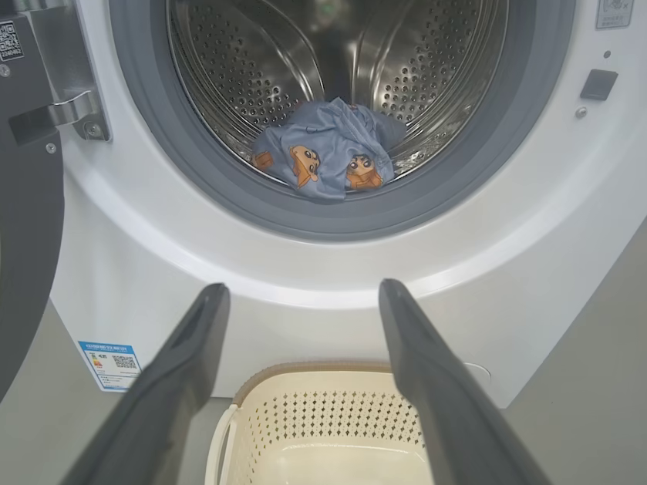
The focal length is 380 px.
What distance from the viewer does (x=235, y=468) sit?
1.202 ft

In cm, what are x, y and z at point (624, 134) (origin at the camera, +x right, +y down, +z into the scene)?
(23.4, -8.4, 28.4)

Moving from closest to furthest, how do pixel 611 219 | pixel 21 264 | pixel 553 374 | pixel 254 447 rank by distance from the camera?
pixel 21 264 → pixel 611 219 → pixel 254 447 → pixel 553 374

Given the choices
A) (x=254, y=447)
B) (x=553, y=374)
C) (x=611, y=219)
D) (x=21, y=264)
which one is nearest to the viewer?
(x=21, y=264)

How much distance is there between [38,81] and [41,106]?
0.015 m

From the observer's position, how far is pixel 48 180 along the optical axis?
0.800 ft

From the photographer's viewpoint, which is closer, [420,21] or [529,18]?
[529,18]

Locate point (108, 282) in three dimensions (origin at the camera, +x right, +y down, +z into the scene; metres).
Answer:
(-0.212, 0.040, 0.364)

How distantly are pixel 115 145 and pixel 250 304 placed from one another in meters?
0.193

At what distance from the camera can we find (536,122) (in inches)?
11.59

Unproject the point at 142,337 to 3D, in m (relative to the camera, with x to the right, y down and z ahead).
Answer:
(-0.202, 0.107, 0.416)

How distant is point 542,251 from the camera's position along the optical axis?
0.348 m

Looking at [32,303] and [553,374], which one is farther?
[553,374]

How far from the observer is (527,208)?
0.335 m

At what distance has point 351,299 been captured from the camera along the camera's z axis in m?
0.392

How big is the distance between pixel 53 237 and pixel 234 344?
0.731 feet

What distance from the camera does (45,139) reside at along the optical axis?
233 millimetres

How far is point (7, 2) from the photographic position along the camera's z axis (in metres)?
0.192

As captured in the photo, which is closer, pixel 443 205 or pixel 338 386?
pixel 443 205

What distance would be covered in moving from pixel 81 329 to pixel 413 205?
0.381 metres

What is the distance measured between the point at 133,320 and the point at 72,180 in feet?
0.557

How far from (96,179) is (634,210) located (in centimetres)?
46.1

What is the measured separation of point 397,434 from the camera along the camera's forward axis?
0.488 meters
